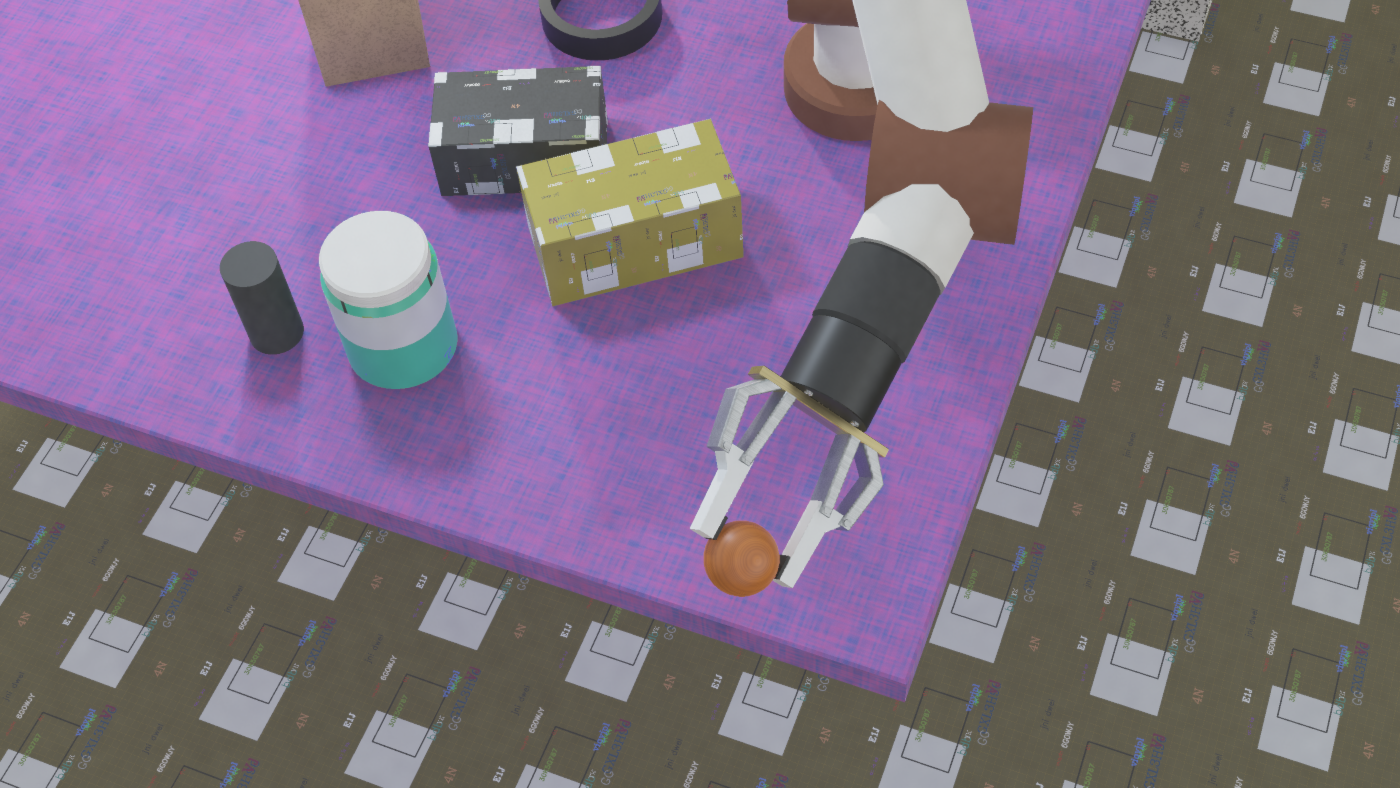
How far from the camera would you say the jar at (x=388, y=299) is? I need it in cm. 115
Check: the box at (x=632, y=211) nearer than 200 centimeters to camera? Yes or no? Yes.
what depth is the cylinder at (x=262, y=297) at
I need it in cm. 120
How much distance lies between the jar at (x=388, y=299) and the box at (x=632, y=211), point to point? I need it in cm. 18
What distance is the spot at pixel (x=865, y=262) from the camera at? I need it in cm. 103
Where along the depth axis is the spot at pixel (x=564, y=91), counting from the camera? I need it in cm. 130
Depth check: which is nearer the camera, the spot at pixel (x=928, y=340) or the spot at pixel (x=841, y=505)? spot at pixel (x=841, y=505)
